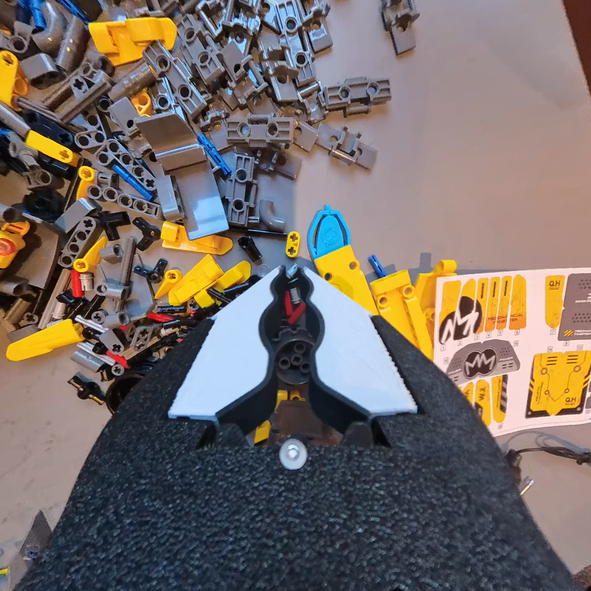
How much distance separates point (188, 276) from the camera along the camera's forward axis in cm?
14.9

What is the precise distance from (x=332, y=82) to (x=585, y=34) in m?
0.161

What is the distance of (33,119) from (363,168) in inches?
6.92

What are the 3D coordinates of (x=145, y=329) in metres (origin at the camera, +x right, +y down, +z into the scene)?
(-0.084, 0.019, 0.139)

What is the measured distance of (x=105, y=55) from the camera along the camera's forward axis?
125 millimetres

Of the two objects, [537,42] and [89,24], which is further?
[537,42]

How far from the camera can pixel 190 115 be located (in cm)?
12.9

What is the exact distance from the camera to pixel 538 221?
0.559 feet

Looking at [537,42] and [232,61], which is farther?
[537,42]

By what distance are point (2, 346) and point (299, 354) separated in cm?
17.7

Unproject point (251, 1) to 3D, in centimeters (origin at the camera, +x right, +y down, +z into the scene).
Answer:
(-2.1, -14.1, 11.9)

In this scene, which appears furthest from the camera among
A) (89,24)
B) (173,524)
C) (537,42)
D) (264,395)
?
(537,42)

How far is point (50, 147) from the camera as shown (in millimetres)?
126

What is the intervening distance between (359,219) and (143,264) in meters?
0.135

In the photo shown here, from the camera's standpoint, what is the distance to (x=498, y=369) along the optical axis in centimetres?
18.2

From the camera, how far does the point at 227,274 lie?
0.483ft

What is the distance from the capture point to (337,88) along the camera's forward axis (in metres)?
0.137
